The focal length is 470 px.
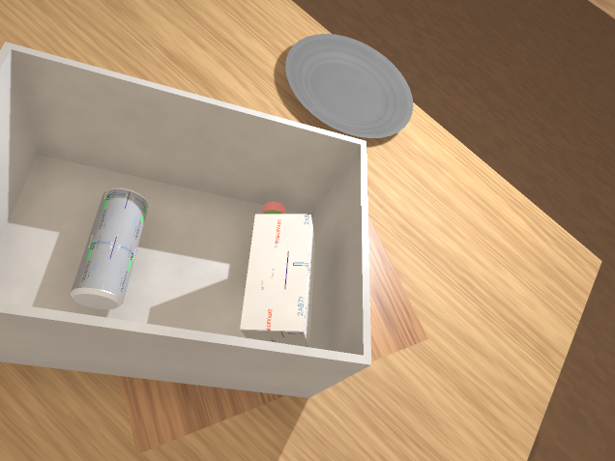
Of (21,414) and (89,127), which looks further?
(89,127)

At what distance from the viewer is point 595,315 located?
164.1 centimetres

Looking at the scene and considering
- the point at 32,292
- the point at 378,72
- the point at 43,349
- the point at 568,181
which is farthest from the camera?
the point at 568,181

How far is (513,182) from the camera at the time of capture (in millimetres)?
1845

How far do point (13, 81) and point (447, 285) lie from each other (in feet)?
1.976

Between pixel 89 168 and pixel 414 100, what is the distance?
154.2cm

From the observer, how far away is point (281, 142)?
21.31 inches

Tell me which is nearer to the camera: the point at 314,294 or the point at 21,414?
the point at 21,414

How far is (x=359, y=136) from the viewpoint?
75.4 cm

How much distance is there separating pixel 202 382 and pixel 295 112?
1.492 ft

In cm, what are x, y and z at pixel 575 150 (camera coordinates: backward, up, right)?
(-209.4, 36.1, 120.9)

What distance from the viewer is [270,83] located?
780mm

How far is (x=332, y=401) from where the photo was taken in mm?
558

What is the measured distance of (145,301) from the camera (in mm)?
540

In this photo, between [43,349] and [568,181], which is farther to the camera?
[568,181]

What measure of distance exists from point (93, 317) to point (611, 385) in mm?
1694

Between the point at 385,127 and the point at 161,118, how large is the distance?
413mm

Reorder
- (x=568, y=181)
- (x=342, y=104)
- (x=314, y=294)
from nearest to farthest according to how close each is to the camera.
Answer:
1. (x=314, y=294)
2. (x=342, y=104)
3. (x=568, y=181)

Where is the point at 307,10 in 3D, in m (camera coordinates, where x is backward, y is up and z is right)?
(-1.940, 0.920, 0.002)

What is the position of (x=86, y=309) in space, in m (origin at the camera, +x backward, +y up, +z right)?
(-0.514, -0.088, -0.244)

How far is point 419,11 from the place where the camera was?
2.222 m

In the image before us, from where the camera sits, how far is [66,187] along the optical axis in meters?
0.574

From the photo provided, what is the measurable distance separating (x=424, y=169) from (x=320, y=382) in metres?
0.459
